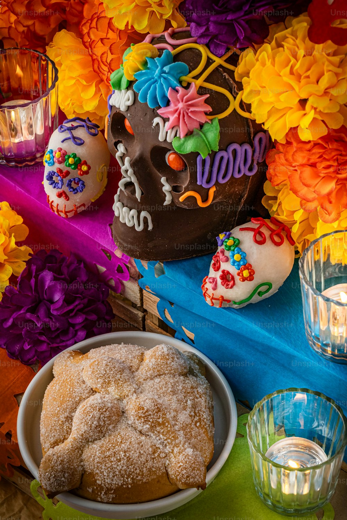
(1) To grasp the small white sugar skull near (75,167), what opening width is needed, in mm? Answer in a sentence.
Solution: The small white sugar skull near (75,167) has a width of 48 millimetres.
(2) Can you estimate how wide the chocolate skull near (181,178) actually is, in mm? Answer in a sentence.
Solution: Side to side, the width of the chocolate skull near (181,178) is about 102 millimetres.
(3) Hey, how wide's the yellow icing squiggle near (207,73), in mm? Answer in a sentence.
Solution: The estimated width of the yellow icing squiggle near (207,73) is 37 millimetres.
